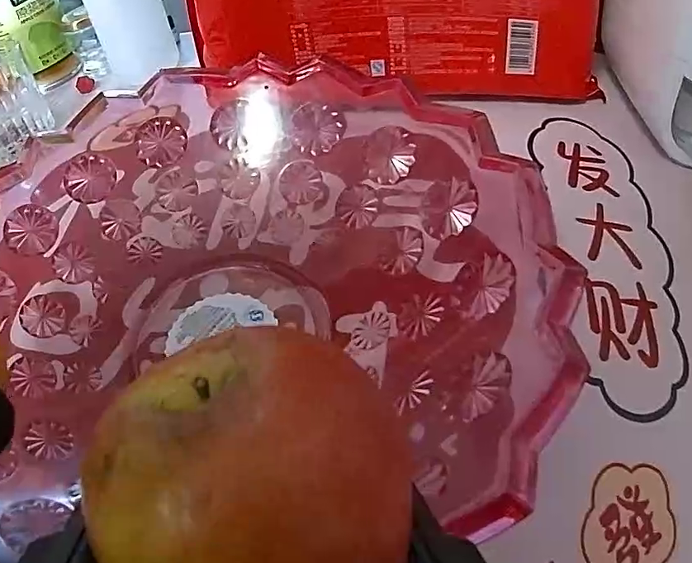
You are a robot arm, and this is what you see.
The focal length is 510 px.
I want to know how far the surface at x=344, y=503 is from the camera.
The camera is 2.7 in from the surface at x=344, y=503.

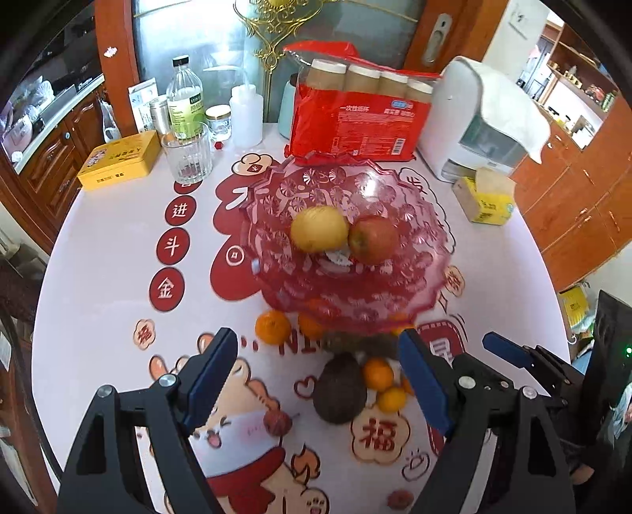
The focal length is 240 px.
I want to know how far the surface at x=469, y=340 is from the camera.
The camera is 12.3 in from the surface at x=469, y=340.

